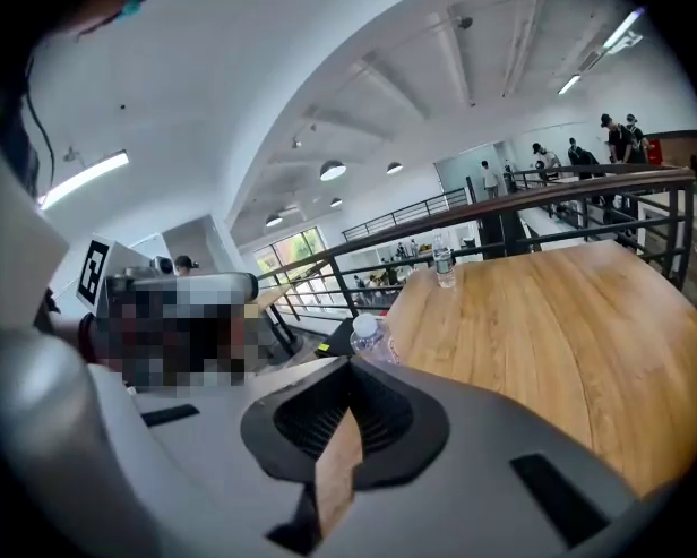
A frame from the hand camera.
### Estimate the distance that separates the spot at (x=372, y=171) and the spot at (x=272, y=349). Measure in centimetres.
578.8 centimetres

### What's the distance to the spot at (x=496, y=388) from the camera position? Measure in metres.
0.223 metres

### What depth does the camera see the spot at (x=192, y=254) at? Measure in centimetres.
251.7 centimetres

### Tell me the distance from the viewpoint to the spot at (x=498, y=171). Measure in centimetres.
337.6 centimetres

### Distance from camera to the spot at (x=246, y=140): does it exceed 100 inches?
no

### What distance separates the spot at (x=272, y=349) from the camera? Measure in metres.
2.115 metres

